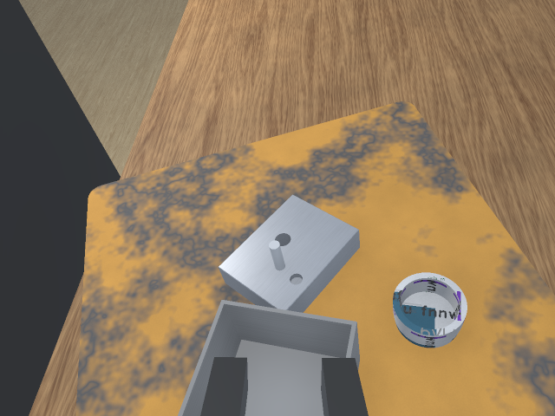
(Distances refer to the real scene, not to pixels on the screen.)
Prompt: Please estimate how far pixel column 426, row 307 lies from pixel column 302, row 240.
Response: 111mm.

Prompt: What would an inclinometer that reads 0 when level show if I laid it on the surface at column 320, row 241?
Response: 0 deg.

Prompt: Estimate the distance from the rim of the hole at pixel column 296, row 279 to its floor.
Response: 5mm.

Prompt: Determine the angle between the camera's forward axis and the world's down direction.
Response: 42 deg.

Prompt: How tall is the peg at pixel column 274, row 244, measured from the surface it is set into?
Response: 29mm.

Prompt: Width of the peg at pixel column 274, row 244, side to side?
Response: 8mm.

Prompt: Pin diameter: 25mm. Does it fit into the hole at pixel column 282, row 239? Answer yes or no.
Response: No.

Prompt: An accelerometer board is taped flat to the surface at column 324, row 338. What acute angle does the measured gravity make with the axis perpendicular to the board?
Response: 90 deg.

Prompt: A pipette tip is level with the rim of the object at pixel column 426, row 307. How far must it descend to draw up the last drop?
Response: 18mm.

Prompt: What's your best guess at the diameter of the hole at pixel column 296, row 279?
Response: 10mm.

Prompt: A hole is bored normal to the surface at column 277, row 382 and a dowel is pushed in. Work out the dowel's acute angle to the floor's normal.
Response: 0 deg.

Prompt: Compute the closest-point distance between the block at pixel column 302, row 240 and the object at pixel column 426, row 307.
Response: 54mm.

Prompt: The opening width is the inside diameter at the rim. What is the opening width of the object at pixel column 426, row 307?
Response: 42mm.

